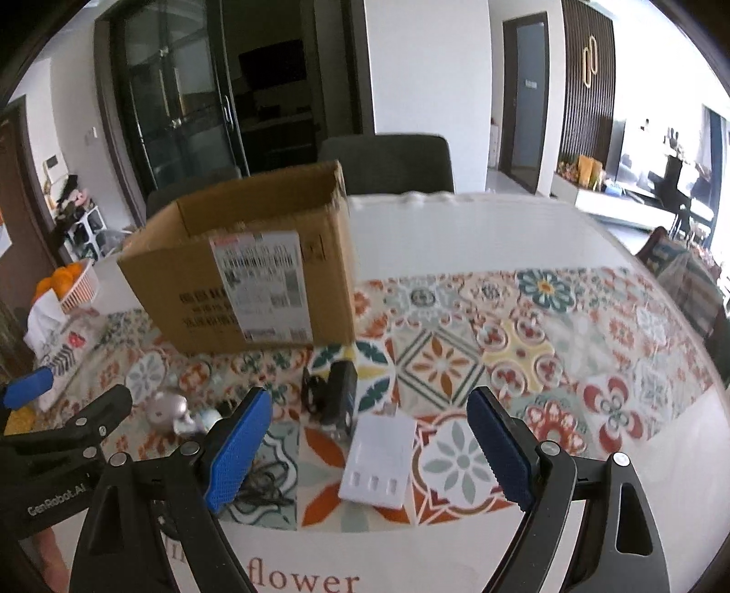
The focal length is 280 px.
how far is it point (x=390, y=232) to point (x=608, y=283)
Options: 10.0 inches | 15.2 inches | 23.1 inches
15.2 inches
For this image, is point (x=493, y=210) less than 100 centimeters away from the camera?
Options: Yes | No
Yes
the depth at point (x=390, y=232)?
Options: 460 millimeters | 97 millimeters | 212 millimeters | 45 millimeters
460 millimeters
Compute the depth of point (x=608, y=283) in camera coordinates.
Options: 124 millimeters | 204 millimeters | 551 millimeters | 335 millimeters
335 millimeters
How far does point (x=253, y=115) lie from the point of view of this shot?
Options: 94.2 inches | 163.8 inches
94.2 inches
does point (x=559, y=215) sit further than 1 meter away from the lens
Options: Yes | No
No
